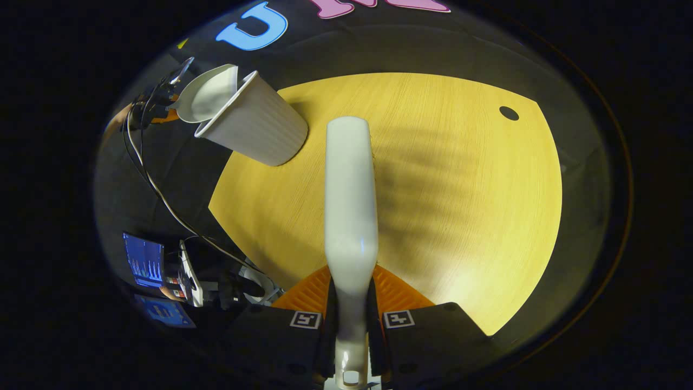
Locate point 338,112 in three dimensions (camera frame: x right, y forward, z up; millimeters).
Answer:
(-19, 314, 200)

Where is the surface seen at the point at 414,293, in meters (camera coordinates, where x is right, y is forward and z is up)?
(0.042, 0.087, -0.067)

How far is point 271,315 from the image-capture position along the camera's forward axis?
63 mm

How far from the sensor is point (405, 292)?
9.0 cm

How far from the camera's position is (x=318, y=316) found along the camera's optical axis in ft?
0.218

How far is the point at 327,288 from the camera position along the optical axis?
100 mm

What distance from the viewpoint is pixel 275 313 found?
6.4 centimetres

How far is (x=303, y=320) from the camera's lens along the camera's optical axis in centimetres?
6.2

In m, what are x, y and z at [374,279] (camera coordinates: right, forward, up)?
(0.019, 0.109, -0.063)

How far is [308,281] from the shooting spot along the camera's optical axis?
10.8cm

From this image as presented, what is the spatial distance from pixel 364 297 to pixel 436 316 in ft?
0.162

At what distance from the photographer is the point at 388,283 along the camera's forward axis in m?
0.103

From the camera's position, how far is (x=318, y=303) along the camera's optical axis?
0.085m
